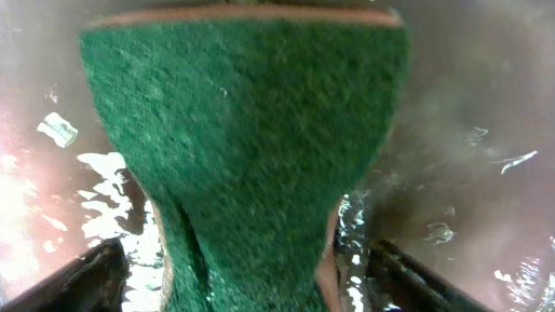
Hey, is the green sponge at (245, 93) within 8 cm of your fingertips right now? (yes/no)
Yes
